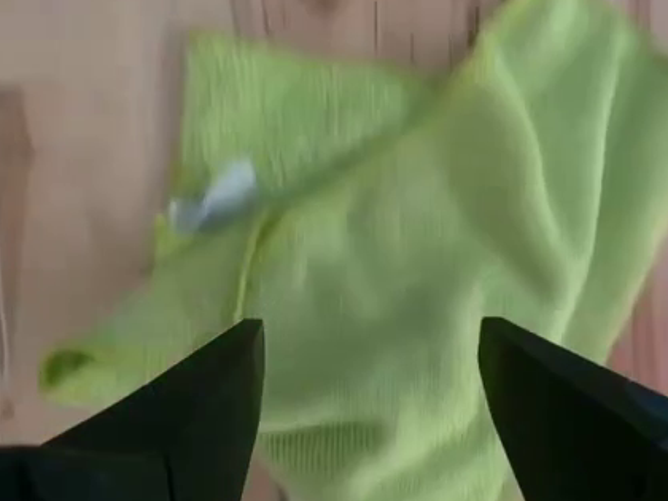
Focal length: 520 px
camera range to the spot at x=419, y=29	0.178 m
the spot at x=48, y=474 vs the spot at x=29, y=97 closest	the spot at x=48, y=474
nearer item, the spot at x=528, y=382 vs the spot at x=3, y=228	the spot at x=528, y=382
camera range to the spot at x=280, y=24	0.173 m
